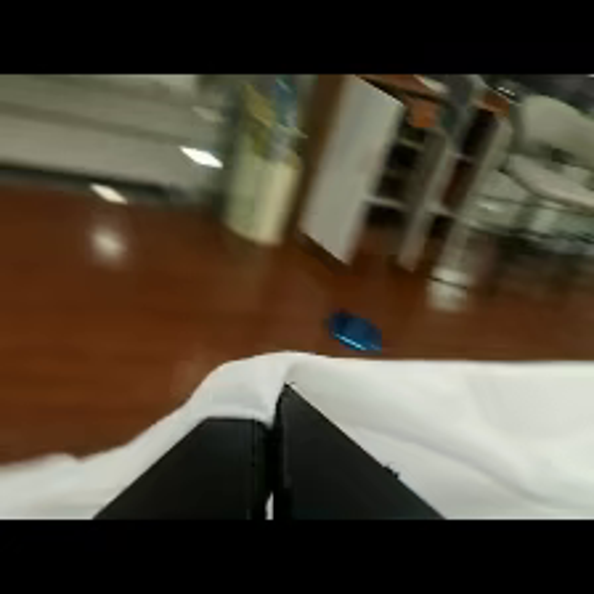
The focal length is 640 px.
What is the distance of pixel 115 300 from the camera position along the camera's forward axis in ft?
3.663

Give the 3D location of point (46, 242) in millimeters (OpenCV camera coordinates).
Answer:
(-438, -123, 1209)

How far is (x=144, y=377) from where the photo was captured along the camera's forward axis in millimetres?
971

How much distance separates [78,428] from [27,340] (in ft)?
0.642

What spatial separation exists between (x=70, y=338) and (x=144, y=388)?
0.156 m

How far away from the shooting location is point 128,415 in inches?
35.37

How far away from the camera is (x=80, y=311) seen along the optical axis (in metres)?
1.067

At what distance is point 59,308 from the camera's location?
105.6cm

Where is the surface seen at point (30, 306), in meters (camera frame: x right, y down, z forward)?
(-0.401, -0.002, 1.038)

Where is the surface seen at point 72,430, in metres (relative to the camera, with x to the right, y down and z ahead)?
(-0.272, 0.165, 0.849)

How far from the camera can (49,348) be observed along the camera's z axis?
0.969 meters

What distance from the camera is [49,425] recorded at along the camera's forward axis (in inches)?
33.19

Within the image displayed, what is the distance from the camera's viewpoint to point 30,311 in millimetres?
1028

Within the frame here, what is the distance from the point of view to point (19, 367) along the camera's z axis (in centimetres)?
91.6
